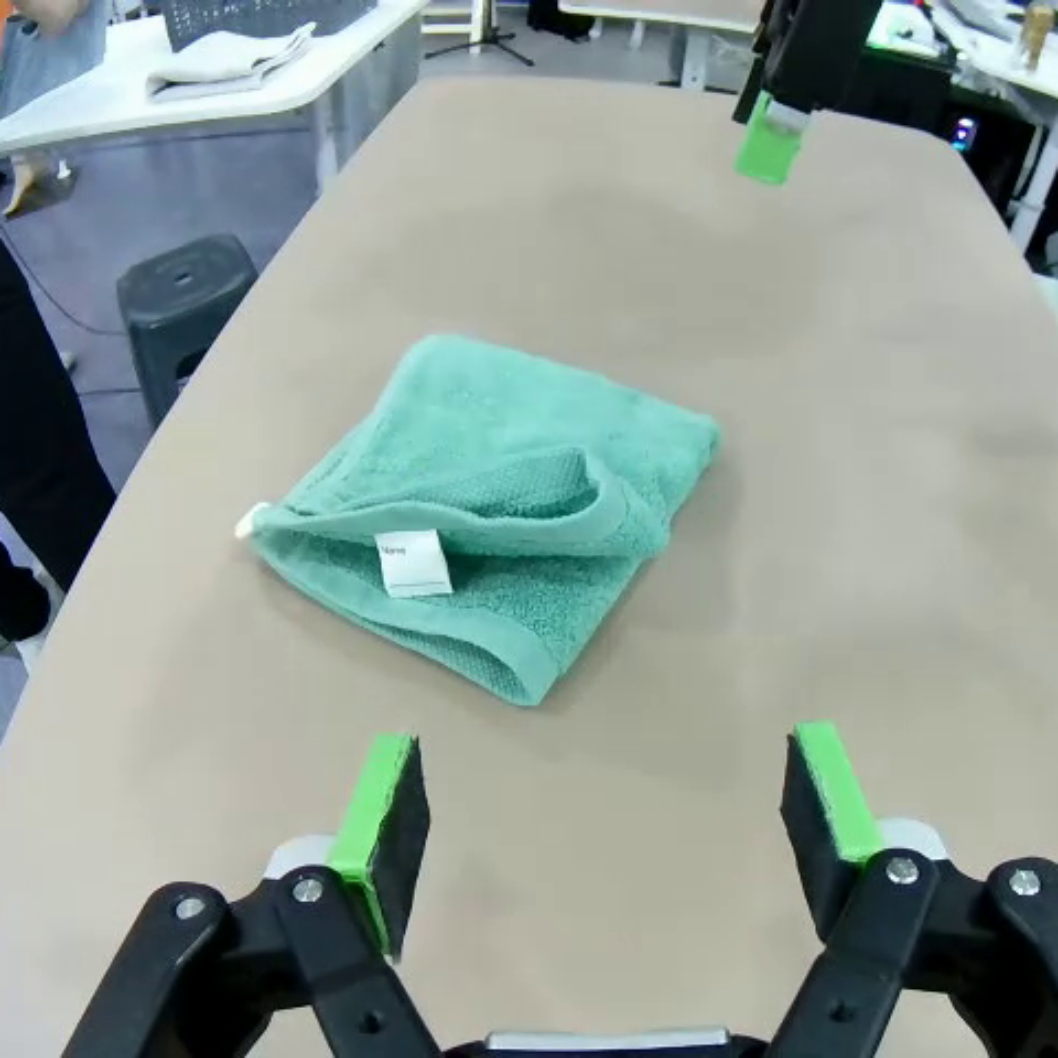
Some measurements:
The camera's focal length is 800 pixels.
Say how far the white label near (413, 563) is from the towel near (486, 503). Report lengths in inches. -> ~1.9 in
